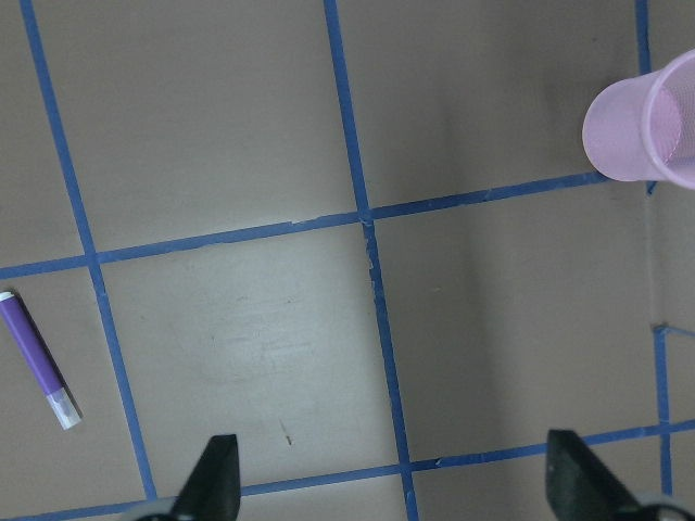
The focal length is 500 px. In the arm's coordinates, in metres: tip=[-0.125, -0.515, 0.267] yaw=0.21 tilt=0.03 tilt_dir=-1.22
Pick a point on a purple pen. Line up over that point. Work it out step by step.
Purple pen: at (17, 322)
Where the gripper would land: (365, 282)
Gap right in the picture ≈ -0.302 m
Gap up in the picture ≈ -0.027 m
Picture right, in the arm's axes = (cos(yaw), sin(yaw)) = (cos(0.21), sin(0.21)) = (0.978, 0.208)
Picture up, in the arm's axes = (-sin(yaw), cos(yaw)) = (-0.208, 0.978)
Move = gap right × picture right + gap up × picture up = -0.302 × (0.978, 0.208) + (-0.027) × (-0.208, 0.978) = (-0.290, -0.089) m
Goal = tip + move = (-0.125, -0.515) + (-0.290, -0.089) = (-0.415, -0.604) m
Distance to move = √((-0.290)² + (-0.089)²) = 0.303 m
Lined up before moving (within 0.02 m)? 0.303 ≥ 0.02, so no
